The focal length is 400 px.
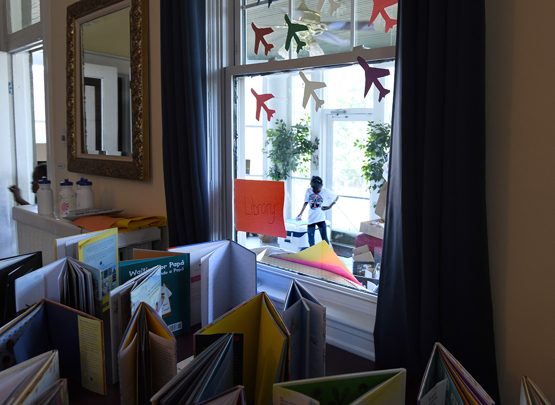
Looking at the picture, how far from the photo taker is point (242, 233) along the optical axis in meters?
1.75

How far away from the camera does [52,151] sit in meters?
2.73

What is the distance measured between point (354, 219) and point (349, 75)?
1.61 ft

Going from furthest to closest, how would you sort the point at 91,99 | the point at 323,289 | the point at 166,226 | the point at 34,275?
the point at 91,99 > the point at 166,226 > the point at 323,289 > the point at 34,275

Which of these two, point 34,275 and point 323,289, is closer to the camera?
point 34,275

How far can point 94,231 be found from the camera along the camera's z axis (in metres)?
1.77

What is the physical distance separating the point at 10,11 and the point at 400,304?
3.56 metres

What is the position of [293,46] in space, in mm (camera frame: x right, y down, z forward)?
(60, -572, 1467)

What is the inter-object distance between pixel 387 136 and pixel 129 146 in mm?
1396

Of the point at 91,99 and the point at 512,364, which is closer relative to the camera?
the point at 512,364

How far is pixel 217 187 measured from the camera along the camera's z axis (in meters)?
1.73

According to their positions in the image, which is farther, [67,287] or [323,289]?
[323,289]

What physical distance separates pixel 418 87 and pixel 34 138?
3.37m

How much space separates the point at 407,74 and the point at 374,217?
20.1 inches

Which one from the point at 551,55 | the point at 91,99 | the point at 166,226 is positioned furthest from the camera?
the point at 91,99

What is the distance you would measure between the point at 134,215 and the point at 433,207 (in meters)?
1.65

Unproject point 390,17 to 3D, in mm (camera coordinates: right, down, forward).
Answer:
(343, -561, 1212)

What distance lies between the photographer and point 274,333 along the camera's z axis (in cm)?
88

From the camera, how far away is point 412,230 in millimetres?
1001

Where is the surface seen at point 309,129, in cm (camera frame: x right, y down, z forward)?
(12, -27, 147)

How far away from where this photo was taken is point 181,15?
5.23ft

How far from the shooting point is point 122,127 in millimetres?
2123

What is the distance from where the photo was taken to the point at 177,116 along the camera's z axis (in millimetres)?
1658
